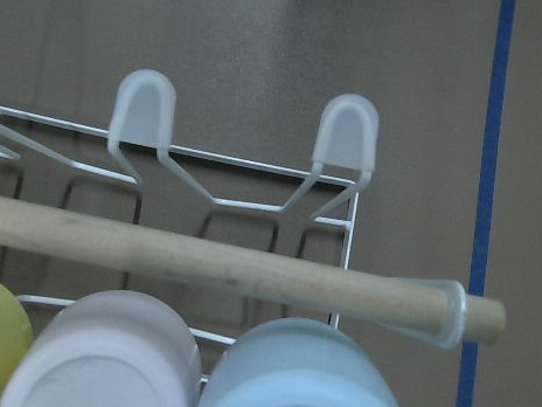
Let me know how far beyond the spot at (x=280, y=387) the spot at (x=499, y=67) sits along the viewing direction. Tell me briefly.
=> It's 8.7 inches farther away.
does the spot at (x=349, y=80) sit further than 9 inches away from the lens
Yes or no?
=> Yes.
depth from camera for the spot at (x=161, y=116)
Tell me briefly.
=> That's 6.9 inches.
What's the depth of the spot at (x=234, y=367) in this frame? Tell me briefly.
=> Roughly 6.2 inches from the viewpoint.
